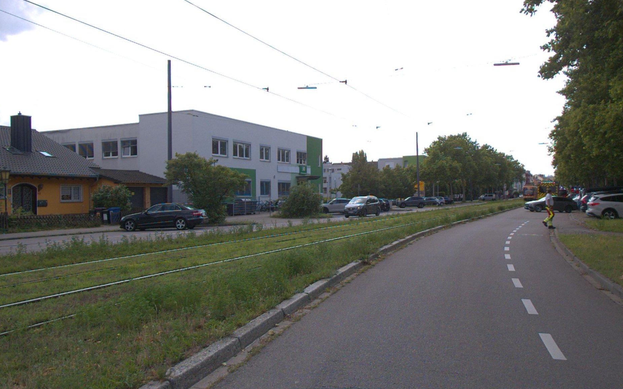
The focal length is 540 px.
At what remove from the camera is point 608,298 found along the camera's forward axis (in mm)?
8005

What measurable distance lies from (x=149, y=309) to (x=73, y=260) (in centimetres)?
773

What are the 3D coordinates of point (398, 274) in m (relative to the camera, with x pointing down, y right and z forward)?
(1.42, 1.61, 10.02)

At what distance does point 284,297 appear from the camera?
717cm

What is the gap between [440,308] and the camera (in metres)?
7.30

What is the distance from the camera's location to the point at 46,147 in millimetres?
44717

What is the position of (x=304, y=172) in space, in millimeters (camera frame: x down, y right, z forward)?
(-2736, -913, 70356)

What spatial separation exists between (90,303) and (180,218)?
2216 cm

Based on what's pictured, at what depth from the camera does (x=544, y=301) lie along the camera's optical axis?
771 cm

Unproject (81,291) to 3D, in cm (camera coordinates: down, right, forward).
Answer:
(152, -378, 896)

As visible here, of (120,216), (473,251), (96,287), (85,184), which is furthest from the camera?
(85,184)

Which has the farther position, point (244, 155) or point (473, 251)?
point (244, 155)

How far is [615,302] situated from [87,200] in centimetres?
4120

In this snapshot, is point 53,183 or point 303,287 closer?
point 303,287

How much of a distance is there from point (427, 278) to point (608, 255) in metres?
4.68

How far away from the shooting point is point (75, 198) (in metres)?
41.7

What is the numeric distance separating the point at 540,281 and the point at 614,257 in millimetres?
2861

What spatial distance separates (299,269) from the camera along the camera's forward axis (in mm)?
9838

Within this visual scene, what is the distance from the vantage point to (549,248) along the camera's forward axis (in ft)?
47.9

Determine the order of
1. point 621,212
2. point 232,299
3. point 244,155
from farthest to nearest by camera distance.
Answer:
point 244,155, point 621,212, point 232,299

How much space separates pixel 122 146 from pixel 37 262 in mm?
43143

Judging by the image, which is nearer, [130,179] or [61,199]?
[61,199]

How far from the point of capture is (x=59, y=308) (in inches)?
306
